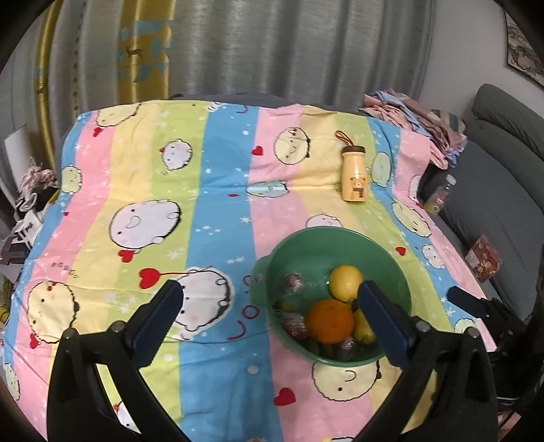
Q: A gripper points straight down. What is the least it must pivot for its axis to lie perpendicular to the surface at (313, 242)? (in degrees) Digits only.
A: 75
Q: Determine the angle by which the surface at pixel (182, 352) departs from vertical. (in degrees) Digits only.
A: 90
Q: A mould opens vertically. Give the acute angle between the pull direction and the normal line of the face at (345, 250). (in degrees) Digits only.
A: 74
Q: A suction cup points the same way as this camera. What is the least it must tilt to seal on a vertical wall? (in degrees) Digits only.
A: 41
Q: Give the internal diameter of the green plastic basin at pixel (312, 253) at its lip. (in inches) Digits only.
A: 8
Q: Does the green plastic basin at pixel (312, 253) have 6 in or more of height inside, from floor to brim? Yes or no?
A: no
